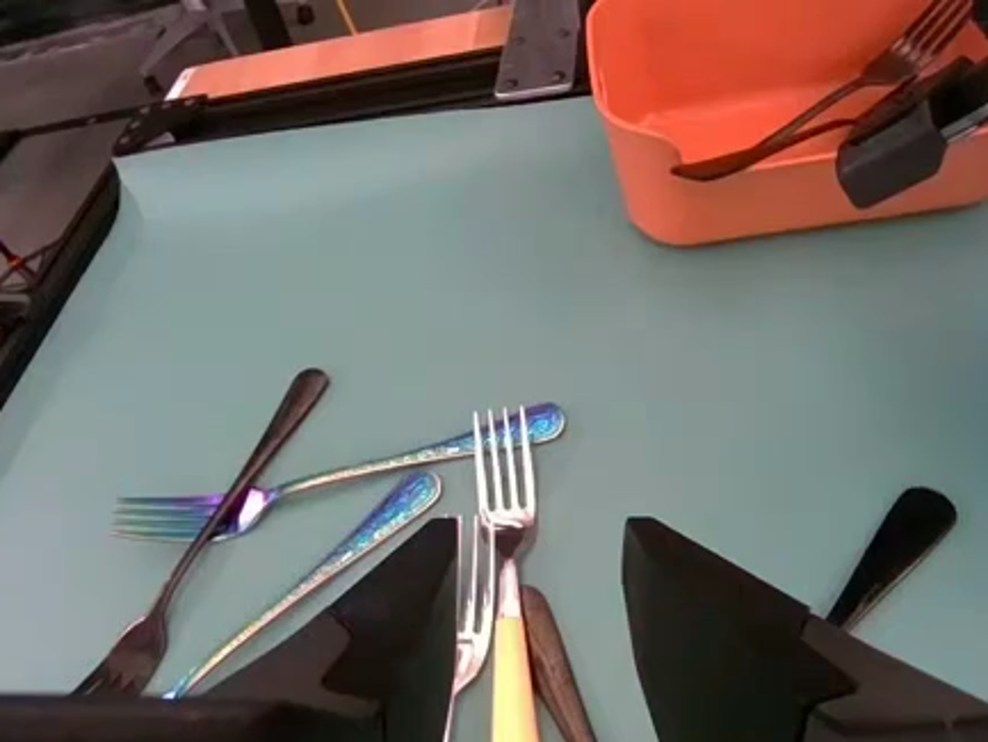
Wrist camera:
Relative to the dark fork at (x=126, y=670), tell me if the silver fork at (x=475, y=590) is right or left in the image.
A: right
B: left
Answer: A
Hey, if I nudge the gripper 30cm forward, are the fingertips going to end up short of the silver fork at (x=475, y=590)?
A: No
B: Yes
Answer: A
